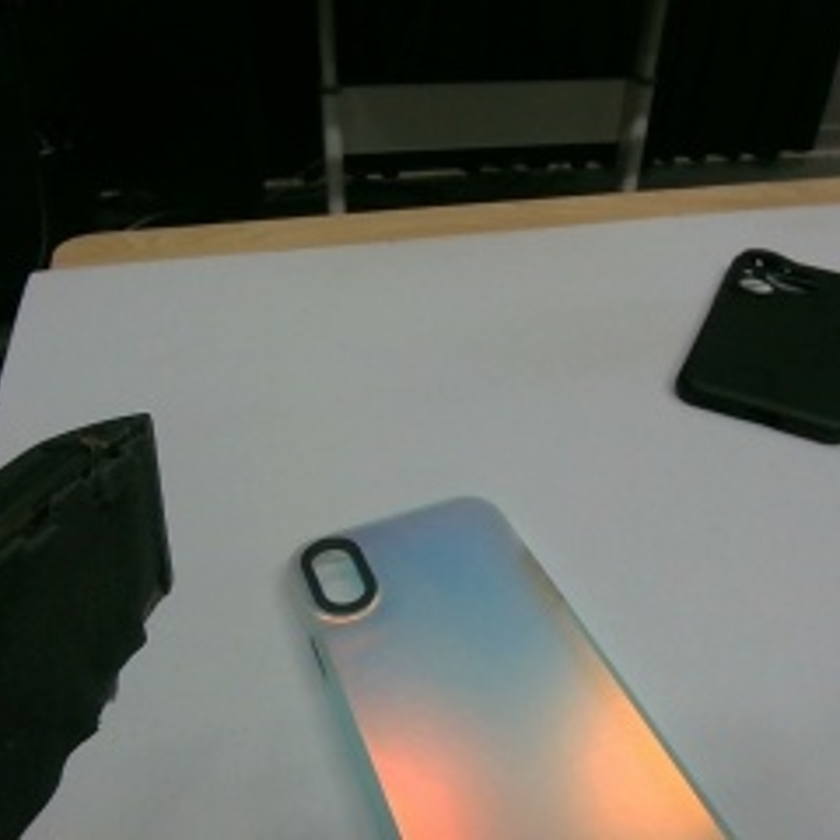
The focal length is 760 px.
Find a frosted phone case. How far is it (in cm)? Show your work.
Position in the image: (512, 750)
Endpoints: (375, 790), (587, 642)
Apparent span = √((587 − 375)² + (790 − 642)²) = 259 px
Real span ≈ 7.5 cm
Depth = focal length × real span ÷ apparent span = 760 × 7.5 ÷ 259 = 22.0 cm
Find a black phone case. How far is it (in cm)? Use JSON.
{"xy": [775, 362], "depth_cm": 35.2}
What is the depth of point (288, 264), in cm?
42.9
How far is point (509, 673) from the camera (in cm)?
22.1
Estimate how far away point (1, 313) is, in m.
1.350
